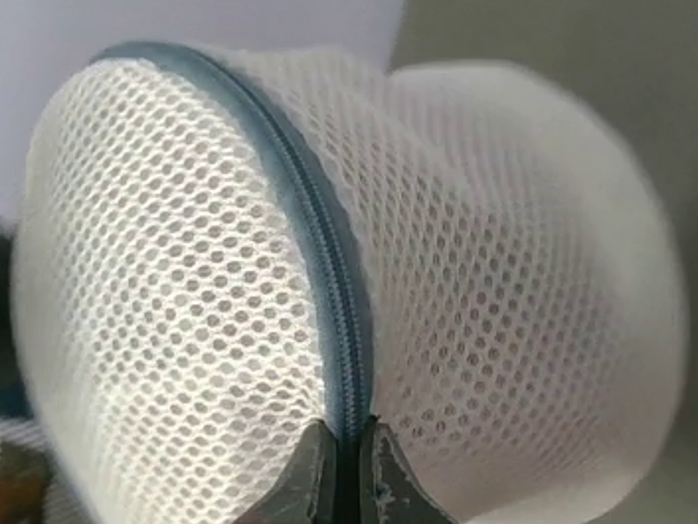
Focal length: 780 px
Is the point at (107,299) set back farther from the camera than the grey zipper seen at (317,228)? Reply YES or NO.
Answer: YES
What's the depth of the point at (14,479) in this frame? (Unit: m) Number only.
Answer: 0.403
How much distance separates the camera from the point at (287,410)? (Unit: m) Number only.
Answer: 0.150
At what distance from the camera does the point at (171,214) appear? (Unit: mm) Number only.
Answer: 169
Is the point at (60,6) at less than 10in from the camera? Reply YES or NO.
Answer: NO
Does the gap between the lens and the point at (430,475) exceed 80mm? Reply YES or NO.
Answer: YES
